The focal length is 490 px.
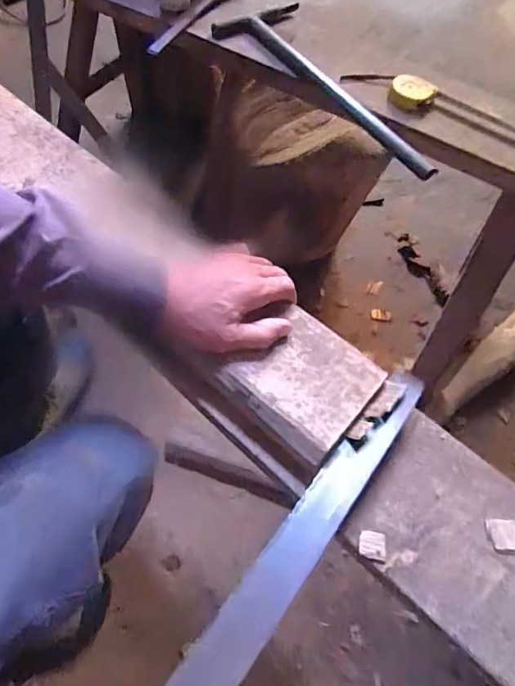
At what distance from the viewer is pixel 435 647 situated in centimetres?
85.1

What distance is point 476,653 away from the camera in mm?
420

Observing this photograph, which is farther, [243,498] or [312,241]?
[312,241]

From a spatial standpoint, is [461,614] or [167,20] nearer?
[461,614]

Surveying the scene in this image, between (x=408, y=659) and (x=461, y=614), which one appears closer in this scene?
(x=461, y=614)

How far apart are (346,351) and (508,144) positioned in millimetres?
444

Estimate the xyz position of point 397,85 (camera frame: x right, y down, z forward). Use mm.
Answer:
(198, -384, 683)

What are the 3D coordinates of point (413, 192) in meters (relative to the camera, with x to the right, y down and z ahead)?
(0.390, -0.418, 1.294)

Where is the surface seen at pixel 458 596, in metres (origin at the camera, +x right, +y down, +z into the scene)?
(0.135, 0.168, 0.430)

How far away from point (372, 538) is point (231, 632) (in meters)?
0.13

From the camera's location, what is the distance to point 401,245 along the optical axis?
120.5 centimetres

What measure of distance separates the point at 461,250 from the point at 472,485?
83.8 cm

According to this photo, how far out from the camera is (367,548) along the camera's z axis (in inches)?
16.98

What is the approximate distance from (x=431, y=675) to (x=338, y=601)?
0.448 feet

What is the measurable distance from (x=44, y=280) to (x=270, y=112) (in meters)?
0.70

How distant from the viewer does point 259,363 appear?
1.460ft

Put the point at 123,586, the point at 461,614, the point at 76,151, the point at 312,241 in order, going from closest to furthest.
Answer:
the point at 461,614 < the point at 76,151 < the point at 123,586 < the point at 312,241

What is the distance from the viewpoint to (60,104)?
0.92 meters

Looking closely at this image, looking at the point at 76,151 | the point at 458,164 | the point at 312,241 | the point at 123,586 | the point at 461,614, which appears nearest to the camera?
the point at 461,614

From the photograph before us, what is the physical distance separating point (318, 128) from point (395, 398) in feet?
2.16

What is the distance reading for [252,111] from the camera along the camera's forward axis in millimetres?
856

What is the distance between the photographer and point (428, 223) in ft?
4.04

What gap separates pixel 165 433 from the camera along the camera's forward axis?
2.888 ft
